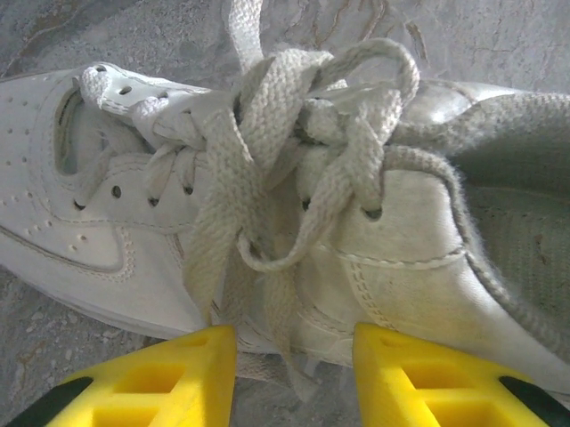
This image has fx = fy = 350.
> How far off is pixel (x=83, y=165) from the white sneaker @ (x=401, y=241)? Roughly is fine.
Approximately 9 centimetres.
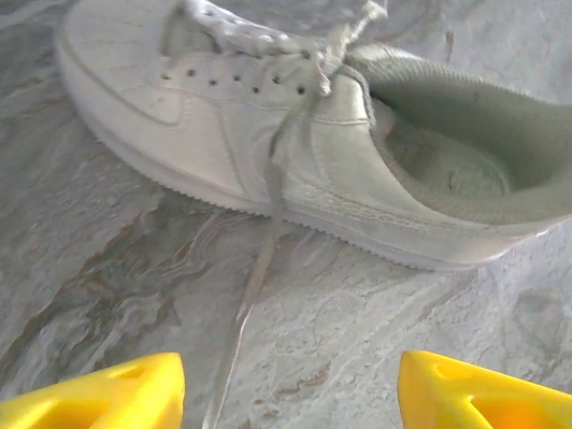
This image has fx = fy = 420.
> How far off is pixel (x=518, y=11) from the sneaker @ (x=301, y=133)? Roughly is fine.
Approximately 22 centimetres.
